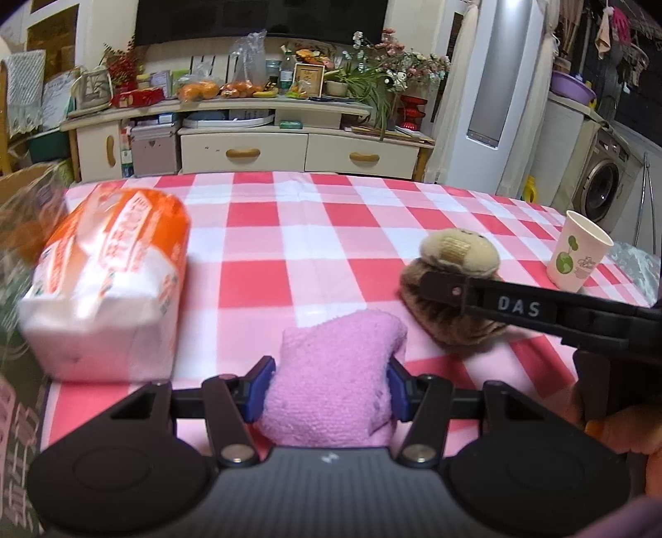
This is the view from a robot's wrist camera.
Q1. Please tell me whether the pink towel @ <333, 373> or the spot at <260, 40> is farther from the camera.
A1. the spot at <260, 40>

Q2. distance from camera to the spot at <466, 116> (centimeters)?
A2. around 108 centimeters

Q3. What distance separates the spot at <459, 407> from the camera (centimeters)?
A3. around 9 centimeters

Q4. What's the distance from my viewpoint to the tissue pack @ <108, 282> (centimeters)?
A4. around 11 centimeters

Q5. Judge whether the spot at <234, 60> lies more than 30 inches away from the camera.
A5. yes

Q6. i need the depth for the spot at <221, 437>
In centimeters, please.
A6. around 6 centimeters

